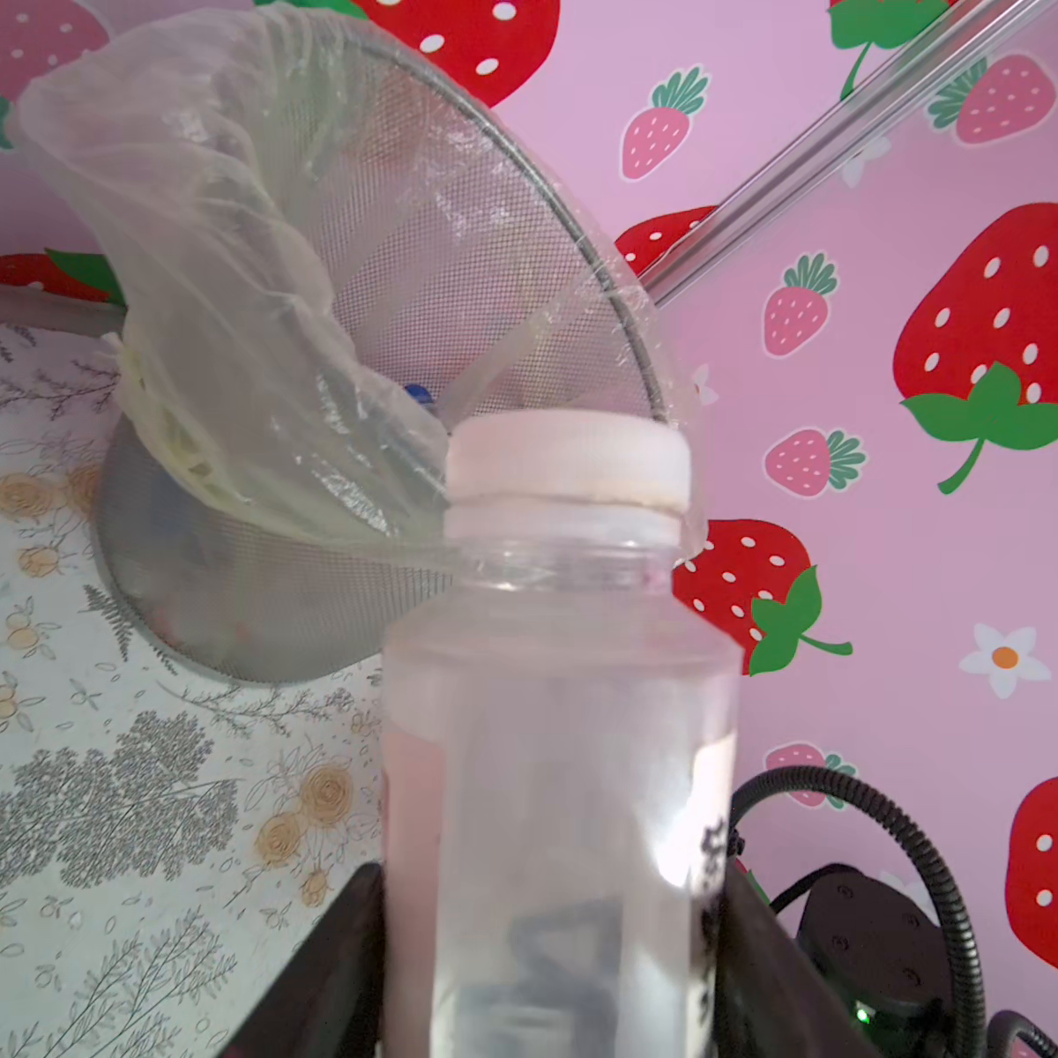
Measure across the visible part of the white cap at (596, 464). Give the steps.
Physical size ≈ 3.5 cm
Endpoints: (448, 453), (690, 472)
Size in pixels = √((690 - 448)² + (472 - 453)²) = 243 px
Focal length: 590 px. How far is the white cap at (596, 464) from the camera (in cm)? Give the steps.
Distance = focal length × physical size / size in pixels = 590 × 3.5 / 243 = 8.5 cm
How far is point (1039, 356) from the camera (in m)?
0.50
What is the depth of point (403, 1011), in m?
0.08
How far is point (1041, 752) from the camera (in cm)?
51.7
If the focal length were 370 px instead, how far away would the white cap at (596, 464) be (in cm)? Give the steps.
Distance = focal length × physical size / size in pixels = 370 × 3.5 / 243 = 5.3 cm
